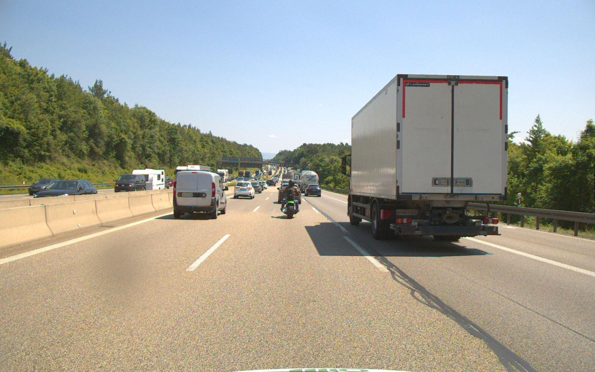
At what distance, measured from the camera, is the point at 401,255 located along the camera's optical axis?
35.7 feet

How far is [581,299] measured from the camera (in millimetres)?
6728

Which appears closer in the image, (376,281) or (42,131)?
(376,281)

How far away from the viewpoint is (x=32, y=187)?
50.8m

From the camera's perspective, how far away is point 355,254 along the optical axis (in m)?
10.8

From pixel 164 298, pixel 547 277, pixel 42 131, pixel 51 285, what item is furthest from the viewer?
pixel 42 131

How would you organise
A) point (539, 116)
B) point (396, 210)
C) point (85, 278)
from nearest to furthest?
point (85, 278), point (396, 210), point (539, 116)

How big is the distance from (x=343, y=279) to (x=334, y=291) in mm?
1008

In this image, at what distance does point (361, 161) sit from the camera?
16770mm

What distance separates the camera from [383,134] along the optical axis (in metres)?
13.2

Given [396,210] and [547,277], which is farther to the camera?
[396,210]

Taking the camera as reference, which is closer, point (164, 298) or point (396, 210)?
point (164, 298)

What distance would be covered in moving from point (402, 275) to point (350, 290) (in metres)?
1.61

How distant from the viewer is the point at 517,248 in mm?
12322

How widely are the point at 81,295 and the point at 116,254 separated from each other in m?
3.85

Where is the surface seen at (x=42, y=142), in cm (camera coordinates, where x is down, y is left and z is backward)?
(-522, 3487, -6727)

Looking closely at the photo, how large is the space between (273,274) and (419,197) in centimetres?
418

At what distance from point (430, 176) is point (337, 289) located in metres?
4.62

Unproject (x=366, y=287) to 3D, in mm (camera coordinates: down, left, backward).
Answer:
(1481, -956, -7473)

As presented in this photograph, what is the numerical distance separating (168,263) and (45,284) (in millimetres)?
2354

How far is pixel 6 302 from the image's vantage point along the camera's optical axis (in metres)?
6.22

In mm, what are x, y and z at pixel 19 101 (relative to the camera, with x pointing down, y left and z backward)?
(-10282, 37646, -66534)

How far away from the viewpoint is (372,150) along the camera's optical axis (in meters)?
14.9
